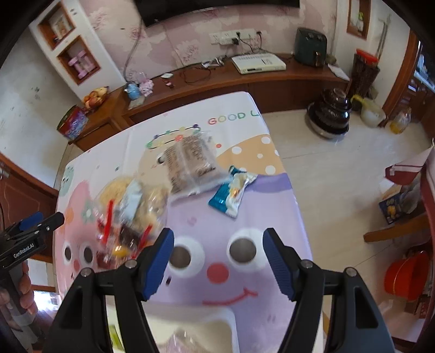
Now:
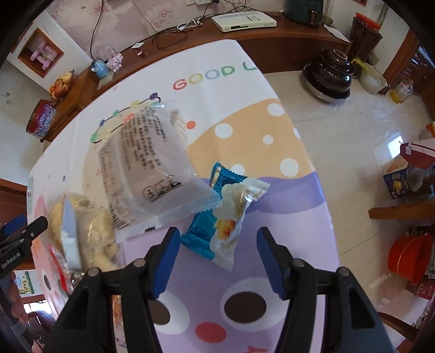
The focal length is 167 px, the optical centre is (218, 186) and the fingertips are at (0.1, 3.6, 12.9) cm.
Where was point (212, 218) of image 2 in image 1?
[228, 188]
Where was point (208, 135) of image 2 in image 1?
[228, 152]
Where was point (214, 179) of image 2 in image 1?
[230, 171]
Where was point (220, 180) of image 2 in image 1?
[233, 172]
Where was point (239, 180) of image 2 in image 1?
[243, 172]
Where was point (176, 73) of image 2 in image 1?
[209, 112]
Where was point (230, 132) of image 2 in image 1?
[240, 151]
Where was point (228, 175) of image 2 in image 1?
[237, 170]
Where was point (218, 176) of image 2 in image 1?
[232, 170]
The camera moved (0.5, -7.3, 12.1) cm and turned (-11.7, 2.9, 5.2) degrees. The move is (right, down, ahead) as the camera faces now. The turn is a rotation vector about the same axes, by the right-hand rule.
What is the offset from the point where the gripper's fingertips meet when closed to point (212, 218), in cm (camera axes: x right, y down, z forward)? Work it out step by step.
In image 1: (228, 188)
Lens distortion: small
Without the rotation = (228, 188) rotated by (11.7, -2.9, -5.2) degrees = (218, 153)
Parallax in y = 153 - 218 = -65 px
Pixels from centre = 153 - 186 = -33 px
Depth = (focal length × move down - pixels from centre × move ahead) / parallax = (167 × (-7.3) - (-33) × 12.1) / (-65) = (-1219.1 - (-399.3)) / (-65) = -819.8 / (-65) = 12.6 cm
Right of the camera = (x - centre x) × depth / focal length = (212 - 218) × 12.6 / 167 = -0.5 cm
Down from the camera = (y - centre y) × depth / focal length = (218 - 186) × 12.6 / 167 = 2.4 cm
From the fingertips = (right, down, depth) - fingertips = (-0.5, 2.4, 12.6) - (0.1, 3.6, 12.9) = (-0.6, -1.2, -0.3) cm
Would closing now pinch that exact spot? maybe
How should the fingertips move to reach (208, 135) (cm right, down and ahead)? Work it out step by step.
In image 1: (228, 152)
Lens distortion: small
Without the rotation = (228, 152) rotated by (11.7, -2.9, -5.2) degrees = (215, 114)
Parallax in y = 114 - 135 = -21 px
Pixels from centre = 114 - 186 = -72 px
Depth = (focal length × move down - pixels from centre × move ahead) / parallax = (167 × (-7.3) - (-72) × 12.1) / (-21) = (-1219.1 - (-871.2)) / (-21) = -347.9 / (-21) = 16.6 cm
Right of the camera ≈ -1.0 cm
Down from the camera ≈ -5.3 cm
From the fingertips = (right, down, depth) - fingertips = (-1.0, -5.3, 16.6) - (0.1, 3.6, 12.9) = (-1.1, -8.9, 3.7) cm
Would closing now pinch that exact spot? no
